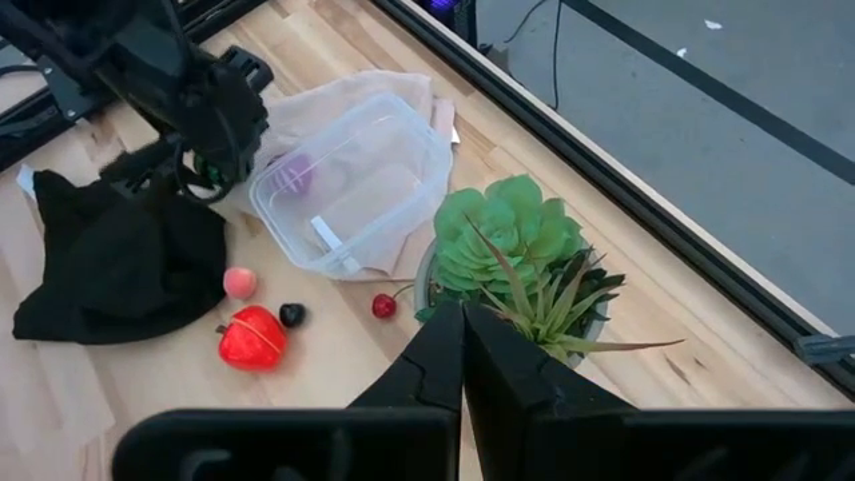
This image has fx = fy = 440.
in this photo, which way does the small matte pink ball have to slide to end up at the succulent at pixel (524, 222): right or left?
Right.
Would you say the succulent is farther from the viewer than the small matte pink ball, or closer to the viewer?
Closer.
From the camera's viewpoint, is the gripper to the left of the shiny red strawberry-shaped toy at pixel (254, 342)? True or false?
False.
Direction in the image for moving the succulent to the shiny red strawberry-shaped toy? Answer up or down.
Down.
